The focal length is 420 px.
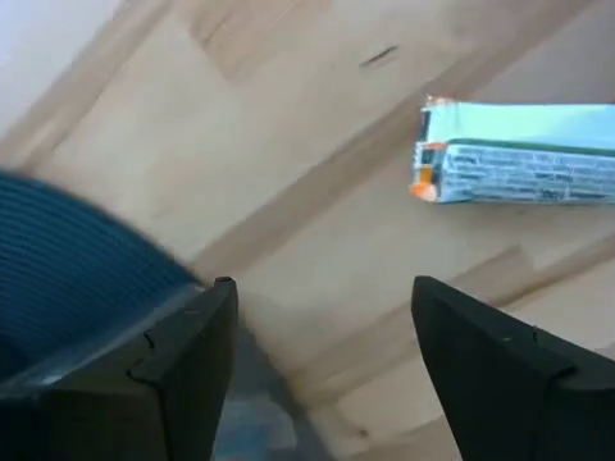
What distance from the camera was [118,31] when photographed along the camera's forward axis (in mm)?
169

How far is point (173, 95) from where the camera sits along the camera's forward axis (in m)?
0.174

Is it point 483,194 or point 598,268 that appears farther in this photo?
point 598,268

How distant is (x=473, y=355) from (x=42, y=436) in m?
0.071

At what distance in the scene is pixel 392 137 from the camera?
0.164 meters

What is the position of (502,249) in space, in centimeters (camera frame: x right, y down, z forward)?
(7.8, 0.7, 17.0)

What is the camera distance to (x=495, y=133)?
0.137 metres

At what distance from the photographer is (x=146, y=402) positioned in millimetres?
52

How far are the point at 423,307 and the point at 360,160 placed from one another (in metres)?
0.083

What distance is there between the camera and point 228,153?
0.584ft

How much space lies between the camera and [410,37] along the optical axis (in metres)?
0.151

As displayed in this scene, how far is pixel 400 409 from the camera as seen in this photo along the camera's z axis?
0.670 ft

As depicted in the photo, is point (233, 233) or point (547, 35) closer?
point (547, 35)

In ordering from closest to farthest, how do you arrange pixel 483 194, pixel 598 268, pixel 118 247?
pixel 483 194
pixel 598 268
pixel 118 247

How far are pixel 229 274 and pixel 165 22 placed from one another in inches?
4.39

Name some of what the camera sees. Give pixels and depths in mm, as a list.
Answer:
- dark round woven mat (3, 256): 218 mm

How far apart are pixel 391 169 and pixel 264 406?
12.6cm

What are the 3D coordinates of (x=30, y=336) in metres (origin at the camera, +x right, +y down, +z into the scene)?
(-0.158, 0.060, 0.231)
